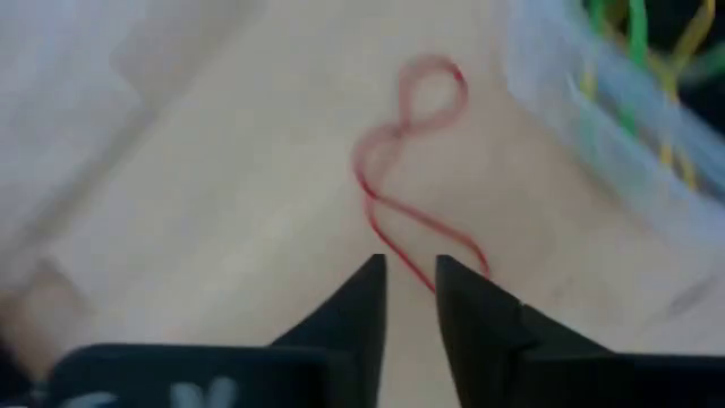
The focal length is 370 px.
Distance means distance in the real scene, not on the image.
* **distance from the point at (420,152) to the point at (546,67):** 6.8 centimetres
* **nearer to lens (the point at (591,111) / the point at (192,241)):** the point at (591,111)
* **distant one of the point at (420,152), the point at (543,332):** the point at (420,152)
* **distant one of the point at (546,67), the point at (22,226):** the point at (22,226)
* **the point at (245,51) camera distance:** 19.2 centimetres
